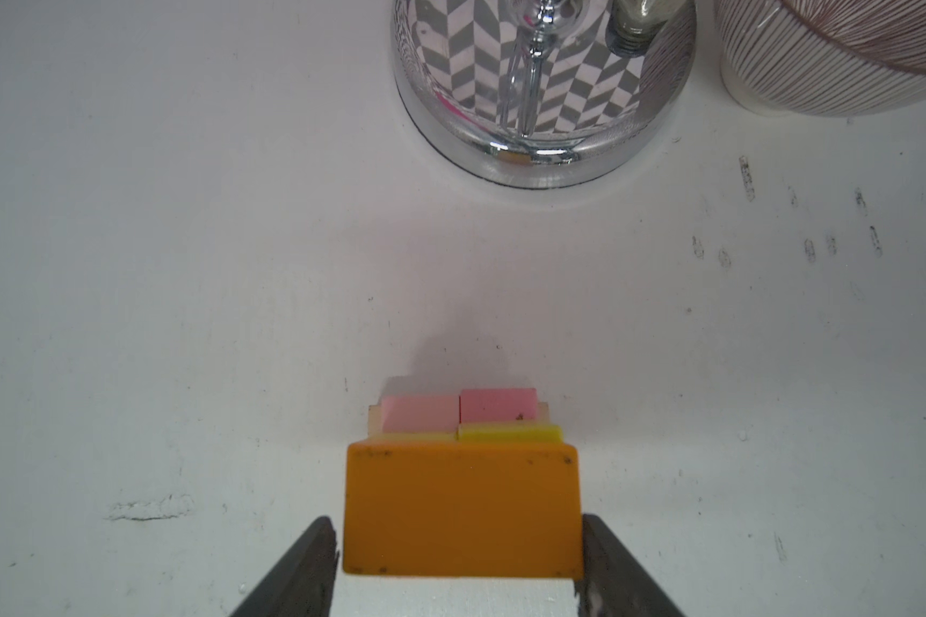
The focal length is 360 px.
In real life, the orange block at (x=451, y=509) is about 5.6 centimeters long.
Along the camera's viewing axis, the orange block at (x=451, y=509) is 8.5 centimeters out.
